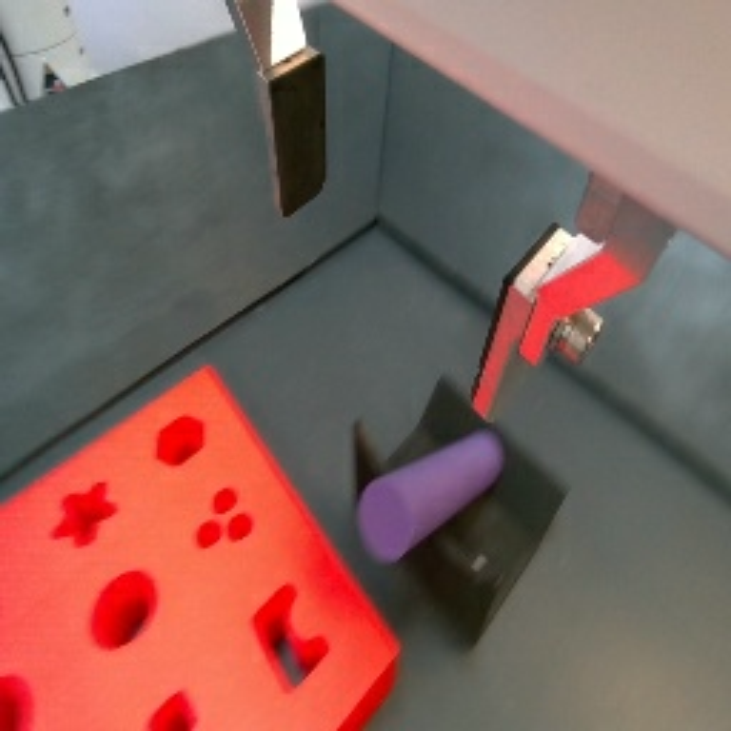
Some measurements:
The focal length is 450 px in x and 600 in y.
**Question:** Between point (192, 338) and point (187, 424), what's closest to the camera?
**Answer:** Point (187, 424).

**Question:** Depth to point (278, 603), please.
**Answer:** Approx. 11.0 in.

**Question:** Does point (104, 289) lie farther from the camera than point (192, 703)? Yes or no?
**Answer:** Yes.

